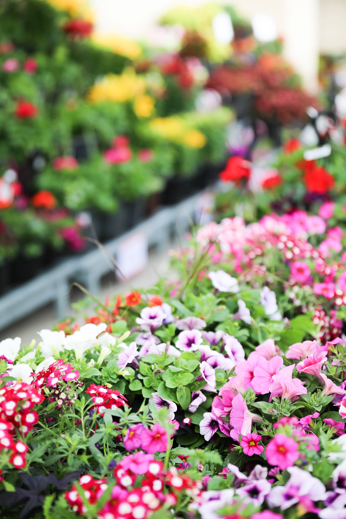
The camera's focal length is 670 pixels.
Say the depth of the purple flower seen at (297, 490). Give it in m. 0.803 meters.
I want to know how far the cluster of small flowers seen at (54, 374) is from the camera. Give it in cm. 88.9 centimeters.
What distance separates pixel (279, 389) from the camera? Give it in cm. 89.4 centimeters.
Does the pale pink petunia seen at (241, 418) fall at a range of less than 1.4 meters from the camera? Yes.
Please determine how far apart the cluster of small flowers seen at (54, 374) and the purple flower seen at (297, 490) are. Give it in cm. 34.1 centimeters.
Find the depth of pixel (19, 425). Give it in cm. 84.2 centimeters.
